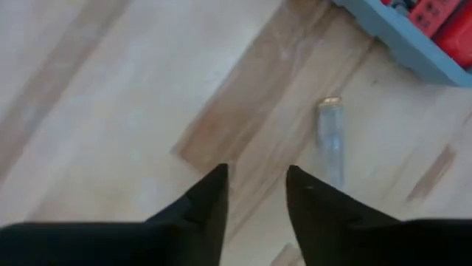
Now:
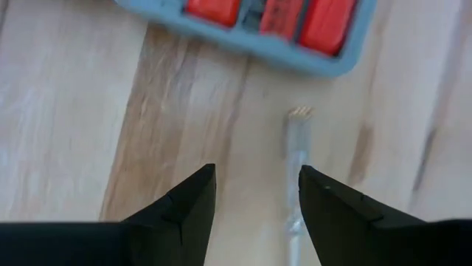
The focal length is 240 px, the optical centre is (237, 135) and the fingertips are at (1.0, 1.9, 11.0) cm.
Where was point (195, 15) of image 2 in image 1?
out of view
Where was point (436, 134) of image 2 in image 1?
out of view
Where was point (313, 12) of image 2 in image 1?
[463, 21]
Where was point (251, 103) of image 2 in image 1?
[357, 87]
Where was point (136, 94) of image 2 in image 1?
[263, 36]
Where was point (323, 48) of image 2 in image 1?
[459, 56]
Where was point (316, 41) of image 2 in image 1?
[457, 46]
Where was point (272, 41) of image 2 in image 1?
[417, 31]
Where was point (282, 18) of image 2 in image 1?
[431, 16]
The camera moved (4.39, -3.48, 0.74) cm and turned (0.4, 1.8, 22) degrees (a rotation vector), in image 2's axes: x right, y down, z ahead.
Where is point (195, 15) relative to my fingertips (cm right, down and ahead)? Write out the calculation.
Match in image 1: out of view, so can't triangulate
Depth ≈ 11.0 cm
Right of the camera = (x - centre x) × depth / focal length = (195 - 237) × 11.0 / 240 = -1.9 cm
Down from the camera = (y - centre y) × depth / focal length = (15 - 135) × 11.0 / 240 = -5.5 cm
Offset = (right, down, depth) - fingertips = (-1.9, -5.5, 11.0) - (1.0, 1.9, 11.0) = (-2.9, -7.4, 0.0) cm
Would closing now pinch that exact spot? no
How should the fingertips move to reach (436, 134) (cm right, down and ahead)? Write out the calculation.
Match in image 1: out of view, so can't triangulate
Depth ≈ 14.9 cm
Right of the camera ≈ 12.6 cm
Down from the camera ≈ 0.0 cm
Offset = (right, down, depth) - fingertips = (12.6, 0.0, 14.9) - (1.0, 1.9, 11.0) = (11.6, -1.9, 3.9) cm
Would closing now pinch that exact spot? no
